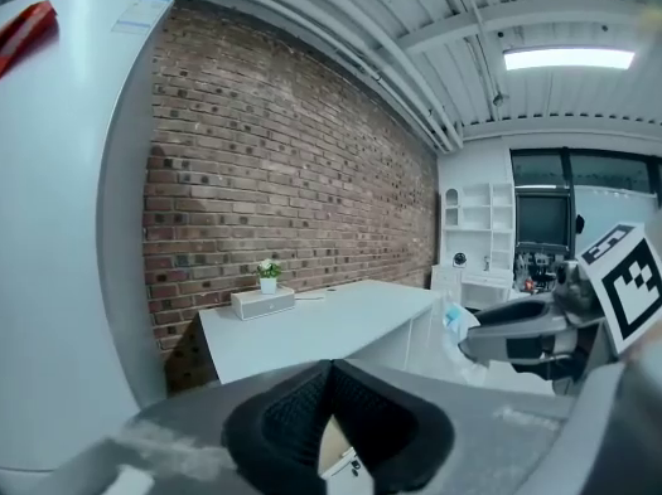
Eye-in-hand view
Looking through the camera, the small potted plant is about 766 millimetres away.
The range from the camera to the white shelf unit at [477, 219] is 2154 millimetres.
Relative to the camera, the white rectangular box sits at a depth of 684 millimetres.
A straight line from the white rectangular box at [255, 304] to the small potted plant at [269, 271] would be 149 millimetres long.
